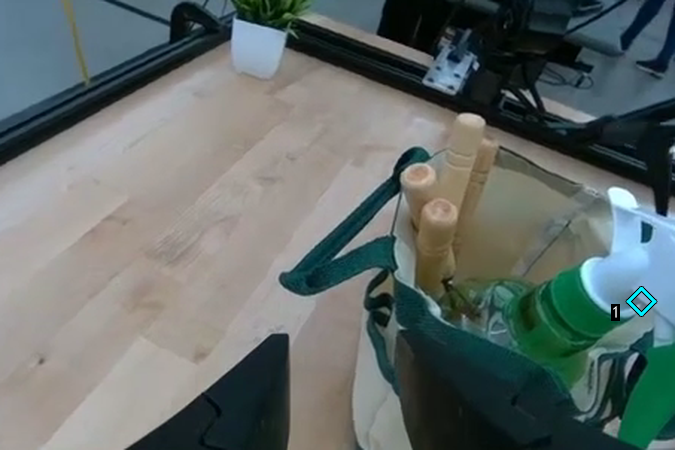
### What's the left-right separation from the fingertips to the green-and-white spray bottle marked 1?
Probably 0.126 m right.

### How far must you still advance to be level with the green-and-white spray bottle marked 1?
It's 0.076 m.

